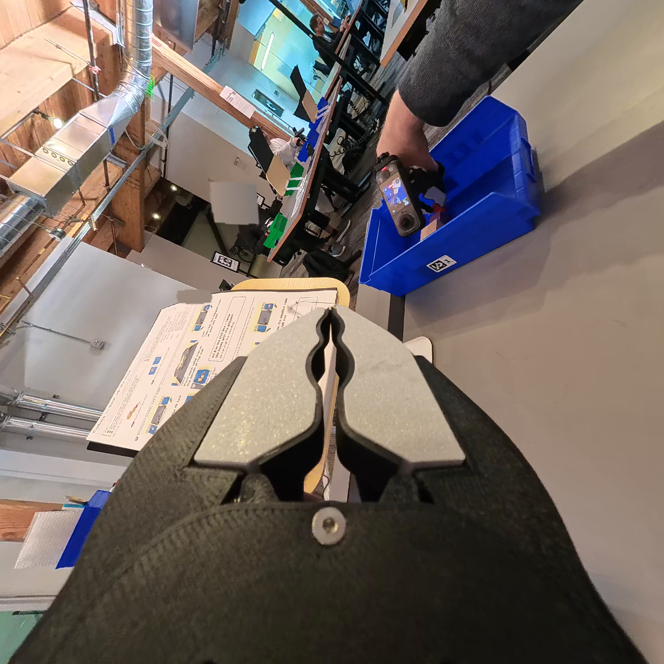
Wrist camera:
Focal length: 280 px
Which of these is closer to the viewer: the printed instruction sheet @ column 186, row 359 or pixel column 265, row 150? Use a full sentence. Of pixel column 265, row 150 and the printed instruction sheet @ column 186, row 359, the one nearer the lens is the printed instruction sheet @ column 186, row 359.
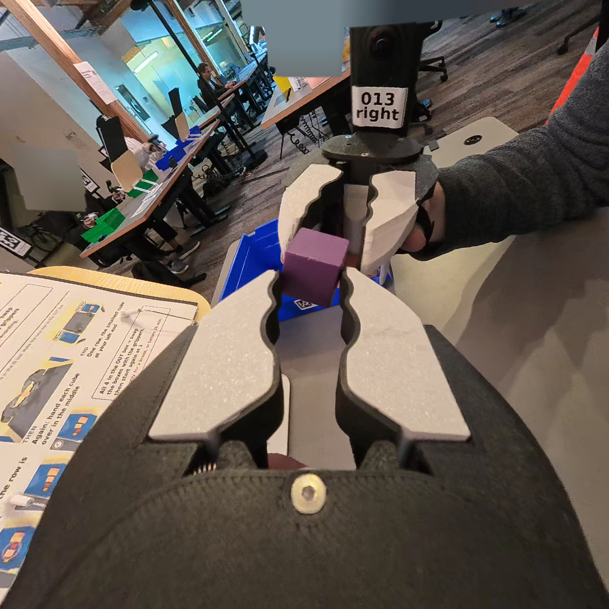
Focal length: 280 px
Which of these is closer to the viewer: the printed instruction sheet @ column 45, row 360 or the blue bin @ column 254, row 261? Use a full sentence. Of the blue bin @ column 254, row 261 and the printed instruction sheet @ column 45, row 360, the one nearer the lens is the printed instruction sheet.
